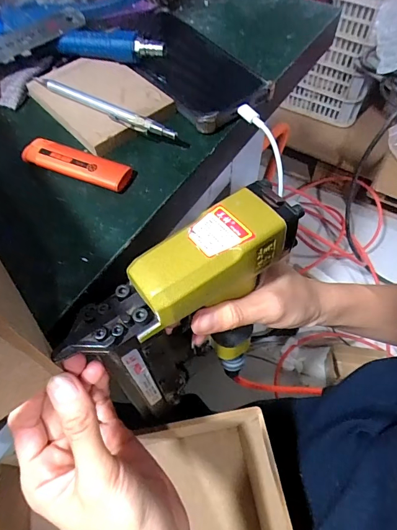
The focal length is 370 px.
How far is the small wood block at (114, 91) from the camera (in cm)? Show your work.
Edges: (27, 84), (174, 106)
Real size across the view: about 12.2 cm
Size in pixels = sqrt((174 - 27)^2 + (106 - 84)^2) = 149 px
Distance from the camera = focal length * real size / size in pixels = 370 * 12.2 / 149 = 30.3 cm
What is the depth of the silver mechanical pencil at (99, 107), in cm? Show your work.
Edges: (35, 81), (177, 138)
Real size across the view: about 12.0 cm
Size in pixels = sqrt((177 - 35)^2 + (138 - 81)^2) = 153 px
Distance from the camera = focal length * real size / size in pixels = 370 * 12.0 / 153 = 29.0 cm
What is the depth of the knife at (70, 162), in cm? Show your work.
Edges: (25, 147), (131, 182)
Real size across the view: about 8.2 cm
Size in pixels = sqrt((131 - 25)^2 + (182 - 147)^2) = 112 px
Distance from the camera = focal length * real size / size in pixels = 370 * 8.2 / 112 = 27.1 cm
